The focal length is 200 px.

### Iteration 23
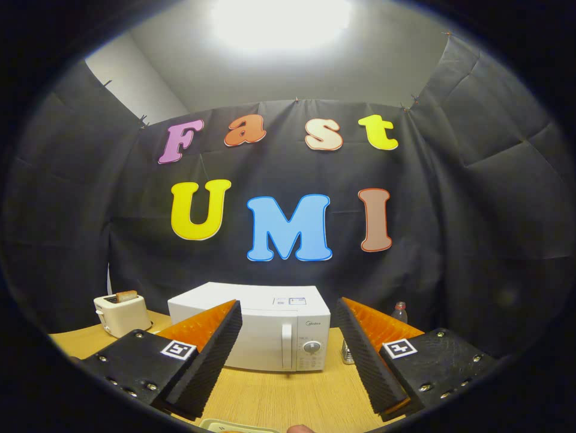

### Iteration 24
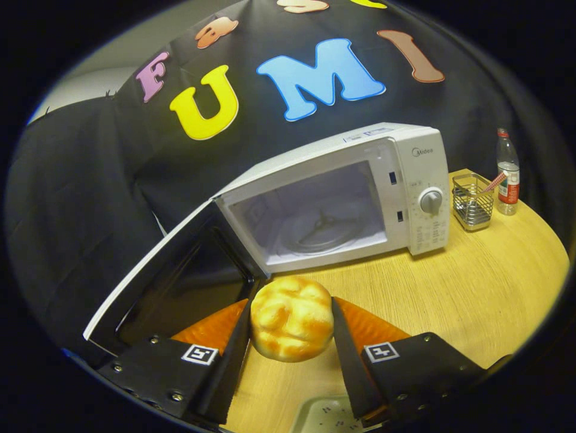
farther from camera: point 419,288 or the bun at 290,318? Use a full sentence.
Given point 419,288 and the bun at 290,318, the farther one from the lens is point 419,288.
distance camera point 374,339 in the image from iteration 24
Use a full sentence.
Point 374,339 in the image from iteration 24 sits 0.075 metres from the camera.
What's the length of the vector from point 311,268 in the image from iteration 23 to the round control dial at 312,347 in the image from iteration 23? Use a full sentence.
Between point 311,268 in the image from iteration 23 and the round control dial at 312,347 in the image from iteration 23, the distance is 0.417 metres.
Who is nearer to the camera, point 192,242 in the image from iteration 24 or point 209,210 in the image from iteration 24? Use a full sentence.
In the comparison between point 192,242 in the image from iteration 24 and point 209,210 in the image from iteration 24, the closer to the camera is point 192,242 in the image from iteration 24.
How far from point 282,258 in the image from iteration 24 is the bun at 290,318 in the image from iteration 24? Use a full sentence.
As the crow flies, the bun at 290,318 in the image from iteration 24 to point 282,258 in the image from iteration 24 is 0.299 metres.
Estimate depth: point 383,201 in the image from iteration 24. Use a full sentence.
From where the picture was taken, point 383,201 in the image from iteration 24 is about 0.266 metres away.
